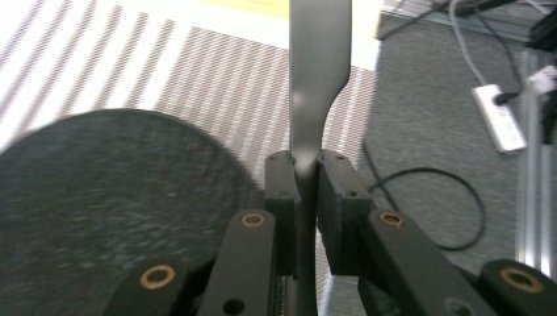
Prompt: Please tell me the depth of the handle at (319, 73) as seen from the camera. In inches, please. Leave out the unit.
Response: 3.6

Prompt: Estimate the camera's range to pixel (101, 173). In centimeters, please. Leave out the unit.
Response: 18.1

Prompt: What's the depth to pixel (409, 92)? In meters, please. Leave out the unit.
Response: 0.860

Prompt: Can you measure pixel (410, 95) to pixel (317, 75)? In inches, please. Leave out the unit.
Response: 34.4

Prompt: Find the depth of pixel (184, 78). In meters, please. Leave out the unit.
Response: 0.214

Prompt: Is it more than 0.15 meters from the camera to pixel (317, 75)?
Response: no

